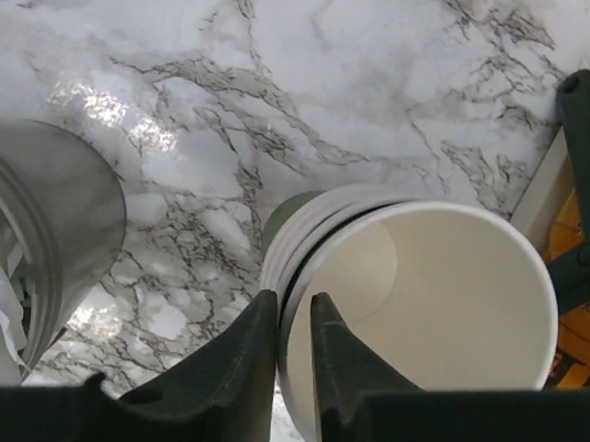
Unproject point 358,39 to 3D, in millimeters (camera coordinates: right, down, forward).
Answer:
(39, -111, 308)

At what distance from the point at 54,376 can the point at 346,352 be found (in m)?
0.271

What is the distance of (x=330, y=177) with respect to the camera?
12.43 inches

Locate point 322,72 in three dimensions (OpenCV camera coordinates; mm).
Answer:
(17, -90, 307)

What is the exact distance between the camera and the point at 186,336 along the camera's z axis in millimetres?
315

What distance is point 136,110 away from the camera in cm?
29.2

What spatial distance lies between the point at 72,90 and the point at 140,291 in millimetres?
121

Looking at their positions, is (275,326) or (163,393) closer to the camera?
(163,393)

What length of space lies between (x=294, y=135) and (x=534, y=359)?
0.196 meters

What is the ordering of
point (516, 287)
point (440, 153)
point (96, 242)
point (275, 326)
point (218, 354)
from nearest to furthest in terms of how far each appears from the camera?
1. point (218, 354)
2. point (275, 326)
3. point (516, 287)
4. point (96, 242)
5. point (440, 153)

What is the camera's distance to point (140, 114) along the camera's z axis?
11.53 inches

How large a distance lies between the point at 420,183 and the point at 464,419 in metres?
0.306

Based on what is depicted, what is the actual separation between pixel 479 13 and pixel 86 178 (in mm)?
255

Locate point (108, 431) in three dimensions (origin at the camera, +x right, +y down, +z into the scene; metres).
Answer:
(-0.014, 0.016, 0.039)

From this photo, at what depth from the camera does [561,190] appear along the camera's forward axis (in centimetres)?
31.5

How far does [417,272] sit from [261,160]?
0.129 m

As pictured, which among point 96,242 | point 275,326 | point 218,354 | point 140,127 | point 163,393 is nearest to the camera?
point 163,393

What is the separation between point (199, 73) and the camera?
0.295 metres

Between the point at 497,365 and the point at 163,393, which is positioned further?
the point at 497,365

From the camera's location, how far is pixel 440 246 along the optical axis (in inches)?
7.75

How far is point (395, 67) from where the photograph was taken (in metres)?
0.314

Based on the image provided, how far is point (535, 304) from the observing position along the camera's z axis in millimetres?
158

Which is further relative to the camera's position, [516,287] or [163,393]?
[516,287]
